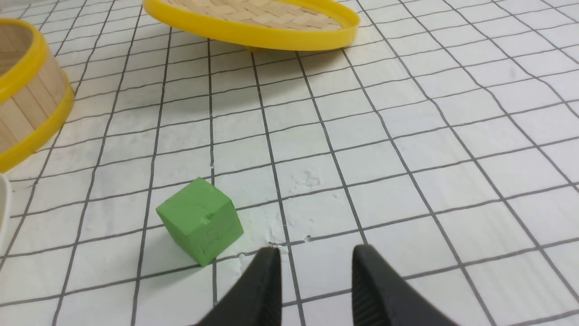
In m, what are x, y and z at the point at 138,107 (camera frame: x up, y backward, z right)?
(0.062, -0.406, -0.158)

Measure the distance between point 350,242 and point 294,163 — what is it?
0.086 m

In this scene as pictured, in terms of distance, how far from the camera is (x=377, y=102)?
363mm

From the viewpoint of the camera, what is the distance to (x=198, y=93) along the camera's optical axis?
41.0cm

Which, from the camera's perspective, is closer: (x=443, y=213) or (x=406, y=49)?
(x=443, y=213)

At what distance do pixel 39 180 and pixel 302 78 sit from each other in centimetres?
25.0

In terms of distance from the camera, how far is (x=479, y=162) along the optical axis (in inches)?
11.59

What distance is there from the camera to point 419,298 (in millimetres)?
86

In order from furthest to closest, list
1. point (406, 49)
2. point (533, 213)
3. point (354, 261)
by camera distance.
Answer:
point (406, 49)
point (533, 213)
point (354, 261)

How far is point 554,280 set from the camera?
22.4cm

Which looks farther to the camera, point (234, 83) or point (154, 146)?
point (234, 83)

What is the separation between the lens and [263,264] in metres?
0.102

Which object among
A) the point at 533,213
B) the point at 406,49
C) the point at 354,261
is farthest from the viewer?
the point at 406,49

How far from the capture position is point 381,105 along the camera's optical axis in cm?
35.8

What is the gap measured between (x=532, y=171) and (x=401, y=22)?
0.252 meters

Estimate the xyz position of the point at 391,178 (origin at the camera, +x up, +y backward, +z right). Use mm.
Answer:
(-6, -293, 67)

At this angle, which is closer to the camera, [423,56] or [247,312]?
[247,312]

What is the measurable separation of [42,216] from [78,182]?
3.7cm

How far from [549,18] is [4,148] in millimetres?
537

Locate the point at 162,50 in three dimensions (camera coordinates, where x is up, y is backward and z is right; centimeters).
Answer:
(14.3, -49.0, -16.2)

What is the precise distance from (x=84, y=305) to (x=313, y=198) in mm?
158

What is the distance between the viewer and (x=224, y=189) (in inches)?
12.06

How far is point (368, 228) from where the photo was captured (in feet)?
0.867
